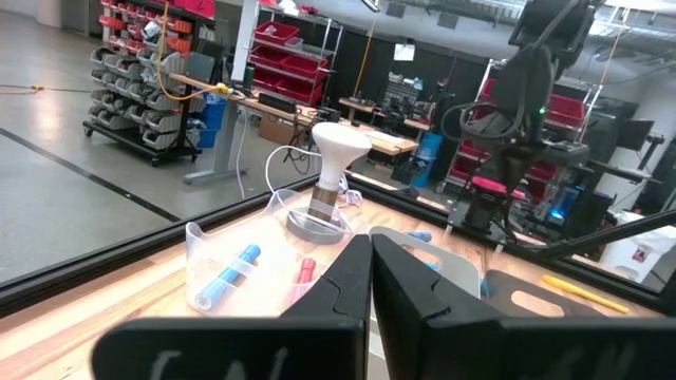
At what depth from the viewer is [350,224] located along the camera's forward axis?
24.95 inches

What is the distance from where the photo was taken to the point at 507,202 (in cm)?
70.2

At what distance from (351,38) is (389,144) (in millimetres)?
2809

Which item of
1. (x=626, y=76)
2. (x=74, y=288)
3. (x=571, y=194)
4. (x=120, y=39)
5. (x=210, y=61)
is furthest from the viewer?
(x=626, y=76)

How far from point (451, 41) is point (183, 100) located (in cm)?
327.2

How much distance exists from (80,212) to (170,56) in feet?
4.393

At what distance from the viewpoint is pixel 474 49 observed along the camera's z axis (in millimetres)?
4244

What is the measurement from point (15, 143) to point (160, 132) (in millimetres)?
997

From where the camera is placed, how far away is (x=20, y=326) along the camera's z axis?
0.268 meters

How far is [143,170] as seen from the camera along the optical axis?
275.0 centimetres

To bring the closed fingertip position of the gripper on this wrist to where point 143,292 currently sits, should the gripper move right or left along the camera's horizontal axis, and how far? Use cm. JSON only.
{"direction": "left", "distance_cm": 20.6}

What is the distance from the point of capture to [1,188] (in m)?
1.990

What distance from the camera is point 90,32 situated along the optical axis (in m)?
5.394

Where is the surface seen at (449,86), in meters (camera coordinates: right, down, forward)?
(1.335, -1.322, 4.195)

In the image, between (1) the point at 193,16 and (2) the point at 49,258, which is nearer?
(2) the point at 49,258

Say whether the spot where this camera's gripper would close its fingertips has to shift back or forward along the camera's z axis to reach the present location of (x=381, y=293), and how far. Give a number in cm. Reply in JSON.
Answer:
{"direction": "back", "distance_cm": 2.3}

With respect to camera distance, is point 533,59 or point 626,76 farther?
point 626,76

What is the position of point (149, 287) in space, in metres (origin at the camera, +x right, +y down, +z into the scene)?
(-0.194, 0.096, 0.344)

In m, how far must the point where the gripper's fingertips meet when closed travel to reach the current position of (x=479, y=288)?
0.315

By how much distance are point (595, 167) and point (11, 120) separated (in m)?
5.352

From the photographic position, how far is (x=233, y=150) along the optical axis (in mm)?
3366

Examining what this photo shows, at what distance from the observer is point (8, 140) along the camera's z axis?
2.585m

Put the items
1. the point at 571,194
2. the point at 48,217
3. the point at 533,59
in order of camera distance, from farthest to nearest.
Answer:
the point at 571,194 > the point at 48,217 > the point at 533,59

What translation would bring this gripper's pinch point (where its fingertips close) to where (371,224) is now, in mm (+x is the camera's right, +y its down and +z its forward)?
(49, 42, 562)

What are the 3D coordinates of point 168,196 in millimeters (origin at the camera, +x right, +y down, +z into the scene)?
(-1248, 25, 2464)

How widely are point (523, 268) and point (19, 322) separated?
0.729m
